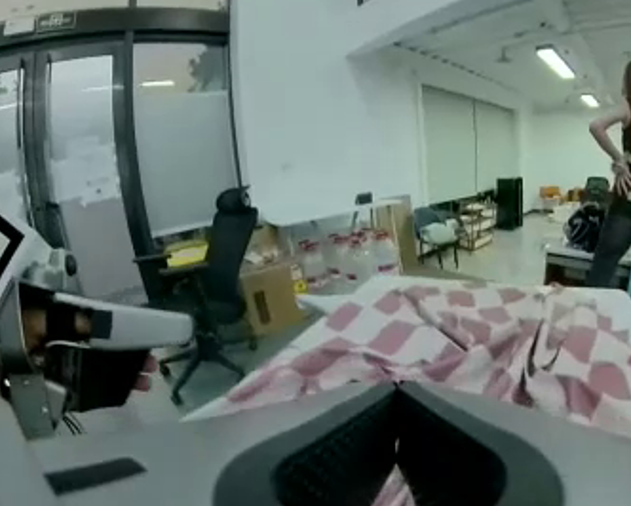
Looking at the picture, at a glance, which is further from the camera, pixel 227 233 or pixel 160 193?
pixel 160 193

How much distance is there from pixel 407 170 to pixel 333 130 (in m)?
1.193

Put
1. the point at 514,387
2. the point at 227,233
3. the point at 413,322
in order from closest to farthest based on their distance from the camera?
the point at 514,387
the point at 413,322
the point at 227,233

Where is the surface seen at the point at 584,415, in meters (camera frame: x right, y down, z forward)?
(0.330, 0.224, 0.235)

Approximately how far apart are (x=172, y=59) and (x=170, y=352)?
243.7cm

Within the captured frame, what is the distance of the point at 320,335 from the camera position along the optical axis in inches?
23.45

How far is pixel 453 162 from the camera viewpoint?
4182mm

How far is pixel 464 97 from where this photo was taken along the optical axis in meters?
4.099

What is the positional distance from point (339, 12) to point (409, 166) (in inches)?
80.20

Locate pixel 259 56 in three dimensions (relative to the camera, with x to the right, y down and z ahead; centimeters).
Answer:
(-60.6, -178.2, 241.4)

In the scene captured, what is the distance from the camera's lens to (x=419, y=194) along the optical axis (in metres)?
3.667

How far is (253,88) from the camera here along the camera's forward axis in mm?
2471

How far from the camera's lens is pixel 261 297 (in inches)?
81.64

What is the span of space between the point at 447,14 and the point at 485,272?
284.3 centimetres

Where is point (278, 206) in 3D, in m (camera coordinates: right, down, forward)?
(-0.361, -0.442, 2.808)

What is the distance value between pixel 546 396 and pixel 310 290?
2.185 m

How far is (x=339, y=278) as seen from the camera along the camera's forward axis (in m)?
2.531

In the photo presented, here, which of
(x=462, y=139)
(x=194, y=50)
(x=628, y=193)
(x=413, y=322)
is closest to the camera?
(x=413, y=322)

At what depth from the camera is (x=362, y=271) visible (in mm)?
2374

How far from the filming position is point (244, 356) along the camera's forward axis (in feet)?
6.280

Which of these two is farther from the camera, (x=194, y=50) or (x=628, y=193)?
(x=194, y=50)

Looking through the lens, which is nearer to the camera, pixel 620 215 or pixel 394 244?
pixel 620 215

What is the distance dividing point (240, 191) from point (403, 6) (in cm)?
208.1
